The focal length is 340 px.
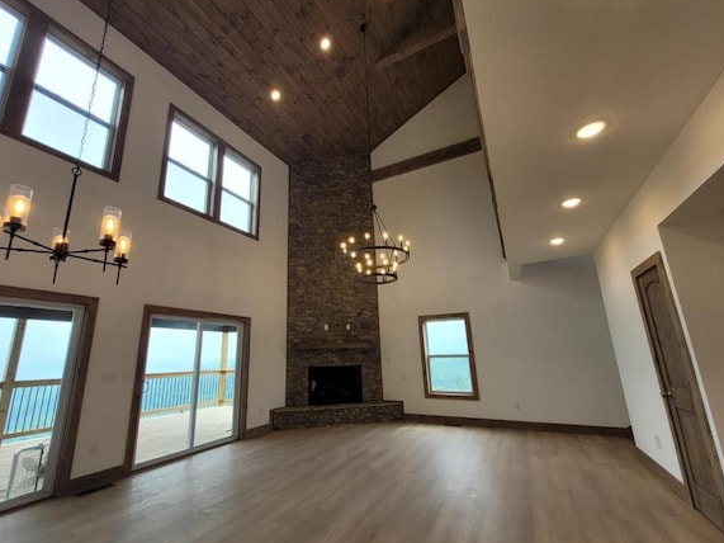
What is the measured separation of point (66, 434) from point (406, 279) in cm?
614

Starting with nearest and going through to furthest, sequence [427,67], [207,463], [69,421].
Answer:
[69,421] → [207,463] → [427,67]

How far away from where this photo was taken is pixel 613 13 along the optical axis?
4.88 ft

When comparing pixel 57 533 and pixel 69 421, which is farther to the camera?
pixel 69 421

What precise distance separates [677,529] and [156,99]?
773cm

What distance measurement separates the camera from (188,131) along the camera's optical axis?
581 centimetres

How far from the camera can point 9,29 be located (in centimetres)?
365

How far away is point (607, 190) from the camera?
3222mm

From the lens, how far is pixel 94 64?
4.42 m

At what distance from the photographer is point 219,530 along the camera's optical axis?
2707 millimetres

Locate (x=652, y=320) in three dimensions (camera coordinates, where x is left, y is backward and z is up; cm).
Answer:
(-294, -361, -50)

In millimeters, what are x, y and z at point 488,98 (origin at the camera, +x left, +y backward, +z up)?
(-705, -1964, 968)

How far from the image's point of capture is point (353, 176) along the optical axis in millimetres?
8475

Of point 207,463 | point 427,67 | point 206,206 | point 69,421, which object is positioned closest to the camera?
point 69,421

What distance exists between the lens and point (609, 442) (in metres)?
5.37

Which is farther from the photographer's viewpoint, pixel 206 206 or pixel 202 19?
pixel 206 206

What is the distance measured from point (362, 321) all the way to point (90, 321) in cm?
502

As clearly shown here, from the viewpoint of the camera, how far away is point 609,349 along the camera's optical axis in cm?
593

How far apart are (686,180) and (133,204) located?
5.76m

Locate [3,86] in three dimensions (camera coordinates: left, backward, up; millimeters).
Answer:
(3862, -3490, 1980)

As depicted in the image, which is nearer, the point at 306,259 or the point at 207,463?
the point at 207,463

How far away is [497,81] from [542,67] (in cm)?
20

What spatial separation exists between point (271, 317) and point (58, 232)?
433 cm
